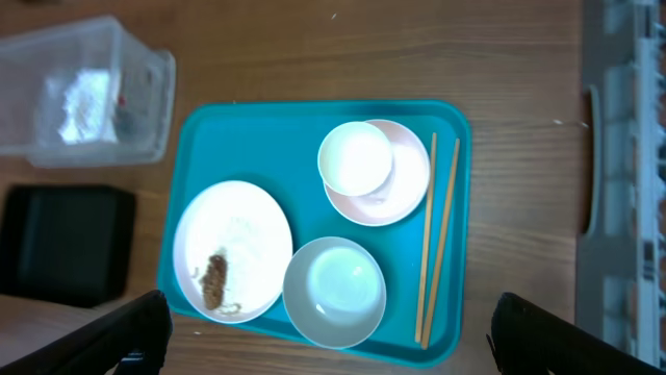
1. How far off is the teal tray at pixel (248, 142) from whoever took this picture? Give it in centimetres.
I'd say 49.6 centimetres.
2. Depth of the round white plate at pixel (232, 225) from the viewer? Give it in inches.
The depth is 18.6 inches.
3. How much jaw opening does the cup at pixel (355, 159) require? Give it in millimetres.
I'd say 77 millimetres.
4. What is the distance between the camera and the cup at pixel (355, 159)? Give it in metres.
That's 0.343 metres.
